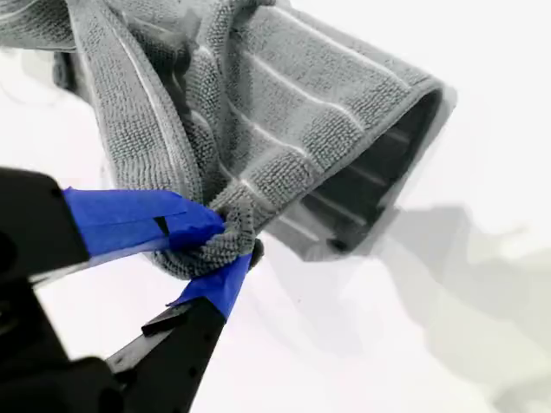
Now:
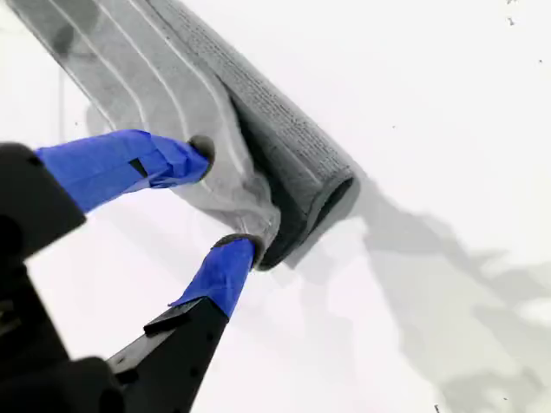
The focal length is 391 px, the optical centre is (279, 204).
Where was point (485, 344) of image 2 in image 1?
out of view
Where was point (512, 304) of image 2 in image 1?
out of view
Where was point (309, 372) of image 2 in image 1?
[401, 403]
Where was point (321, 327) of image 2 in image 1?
[408, 347]
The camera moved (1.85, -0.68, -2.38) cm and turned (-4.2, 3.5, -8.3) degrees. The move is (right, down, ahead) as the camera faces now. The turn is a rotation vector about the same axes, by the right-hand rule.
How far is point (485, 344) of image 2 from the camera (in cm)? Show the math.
Match in image 1: out of view, so can't triangulate
Depth ≈ 19.0 cm
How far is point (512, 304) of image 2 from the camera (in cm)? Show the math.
Match in image 1: out of view, so can't triangulate
Depth ≈ 18.2 cm
